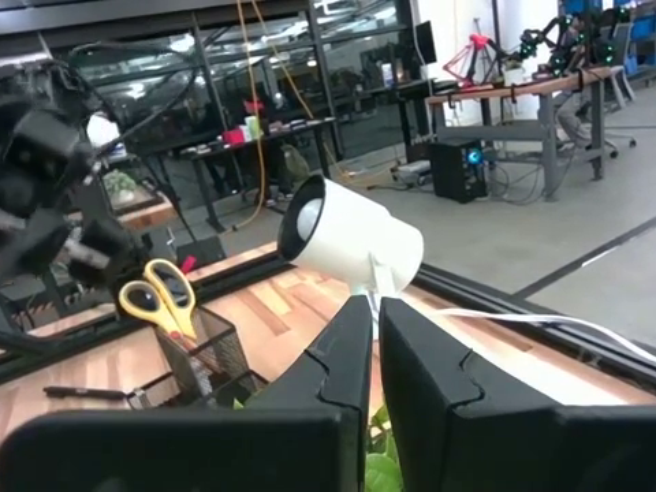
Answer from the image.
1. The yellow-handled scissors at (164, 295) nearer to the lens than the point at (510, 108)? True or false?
True.
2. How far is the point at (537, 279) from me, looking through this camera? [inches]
87.1 in.
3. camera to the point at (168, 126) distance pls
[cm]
436.0 cm.
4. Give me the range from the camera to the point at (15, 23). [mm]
3919 mm.
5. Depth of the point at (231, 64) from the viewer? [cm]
447.1 cm.
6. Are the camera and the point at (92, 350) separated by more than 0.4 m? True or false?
True.
